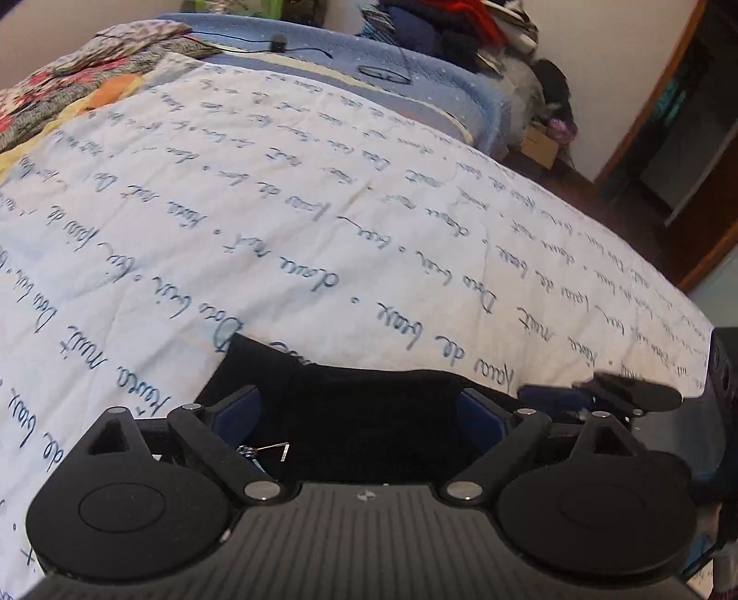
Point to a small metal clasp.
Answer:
(249,452)

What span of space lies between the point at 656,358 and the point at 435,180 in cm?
36.0

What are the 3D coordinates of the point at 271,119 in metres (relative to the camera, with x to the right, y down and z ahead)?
(-0.125, -0.251, 0.396)

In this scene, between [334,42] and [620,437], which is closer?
[620,437]

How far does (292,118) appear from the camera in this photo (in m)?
0.41

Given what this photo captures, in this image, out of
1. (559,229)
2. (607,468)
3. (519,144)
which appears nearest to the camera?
(607,468)

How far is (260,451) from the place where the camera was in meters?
0.17

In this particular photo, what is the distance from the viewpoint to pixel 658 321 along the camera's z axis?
35.6cm

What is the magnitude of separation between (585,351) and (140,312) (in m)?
0.38

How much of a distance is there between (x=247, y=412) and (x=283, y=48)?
1034 mm

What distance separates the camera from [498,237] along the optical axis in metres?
0.35

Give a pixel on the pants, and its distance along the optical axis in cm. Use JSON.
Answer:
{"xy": [360, 416], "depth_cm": 19.7}

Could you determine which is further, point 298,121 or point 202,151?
point 298,121

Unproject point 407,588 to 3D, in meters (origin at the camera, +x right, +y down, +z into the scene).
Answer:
(0.006, 0.040, 0.037)

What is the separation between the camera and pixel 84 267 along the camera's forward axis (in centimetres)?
21.0

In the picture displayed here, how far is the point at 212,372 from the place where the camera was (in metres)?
0.20

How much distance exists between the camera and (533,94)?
149.3 cm

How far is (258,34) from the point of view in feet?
2.63

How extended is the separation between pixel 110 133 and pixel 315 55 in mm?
701
